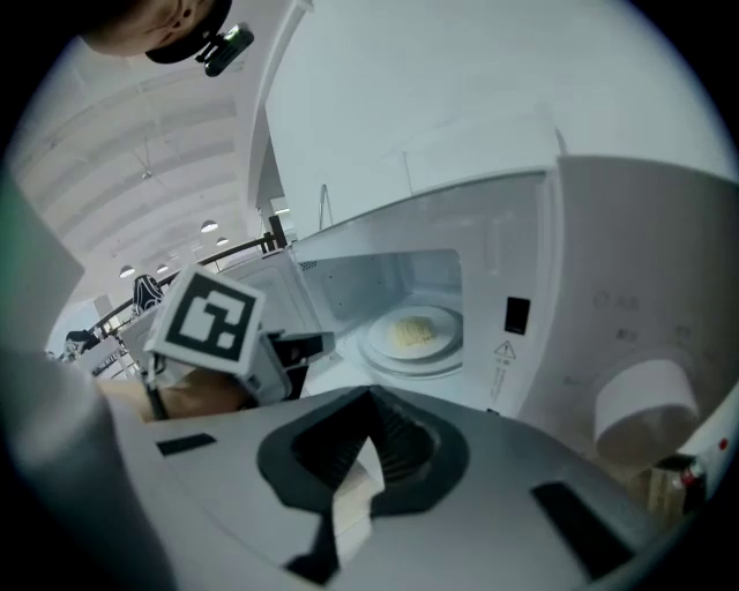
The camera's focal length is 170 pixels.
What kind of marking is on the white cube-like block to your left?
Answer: A black-and-white square fiducial marker.
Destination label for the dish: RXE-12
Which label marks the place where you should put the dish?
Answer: The dish should go to the place labelled RXE-12.
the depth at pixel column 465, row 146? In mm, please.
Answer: 267
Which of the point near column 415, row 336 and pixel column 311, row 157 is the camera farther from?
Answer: pixel column 311, row 157
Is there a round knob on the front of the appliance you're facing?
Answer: Yes, on the right side.
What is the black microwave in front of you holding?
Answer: The microwave is white, and it holds pale yellow food.
